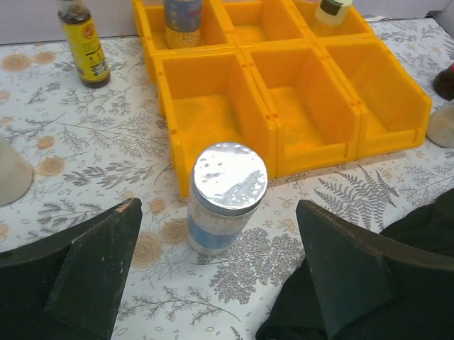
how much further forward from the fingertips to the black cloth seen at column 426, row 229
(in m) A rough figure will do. 0.08 m in the pointing direction.
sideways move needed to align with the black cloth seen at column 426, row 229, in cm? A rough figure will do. Just about 25 cm right.
